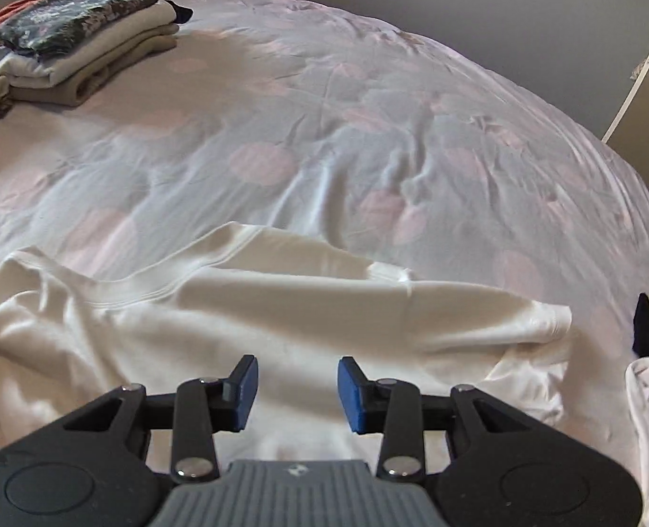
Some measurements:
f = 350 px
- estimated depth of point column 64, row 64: 32.8 centimetres
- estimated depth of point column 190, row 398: 8.0 centimetres
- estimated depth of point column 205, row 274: 23.1 centimetres
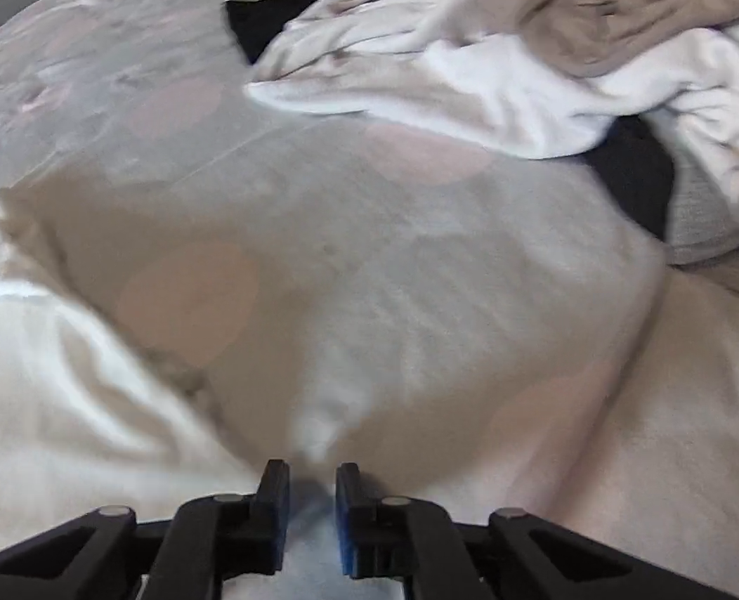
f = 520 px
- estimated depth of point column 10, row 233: 26.0 centimetres
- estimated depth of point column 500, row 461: 16.2 centimetres
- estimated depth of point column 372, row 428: 17.6 centimetres
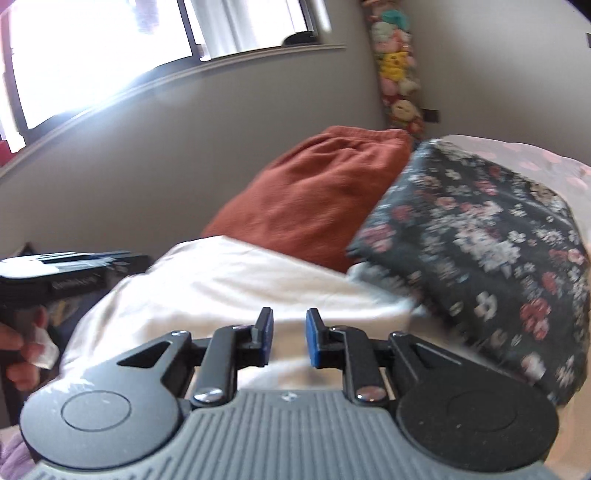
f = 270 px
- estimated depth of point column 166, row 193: 102.9 centimetres
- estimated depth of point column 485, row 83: 106.4 centimetres
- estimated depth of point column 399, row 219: 21.7 centimetres
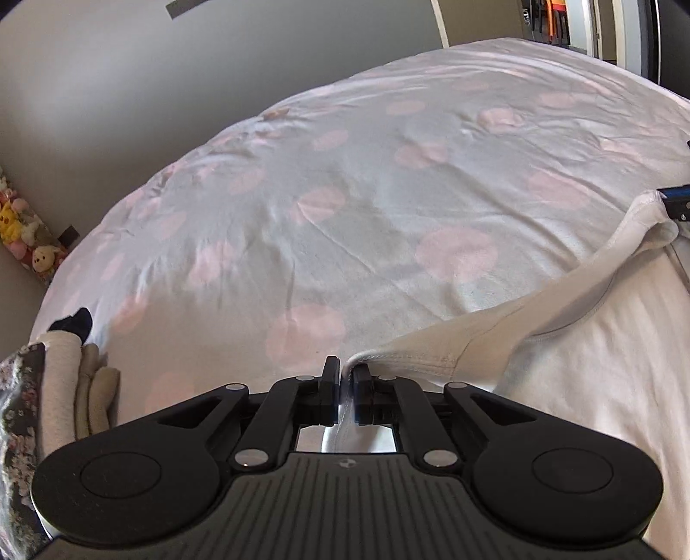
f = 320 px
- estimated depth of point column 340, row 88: 67.9 centimetres
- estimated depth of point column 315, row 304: 28.5 centimetres
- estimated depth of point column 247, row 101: 128.8 centimetres
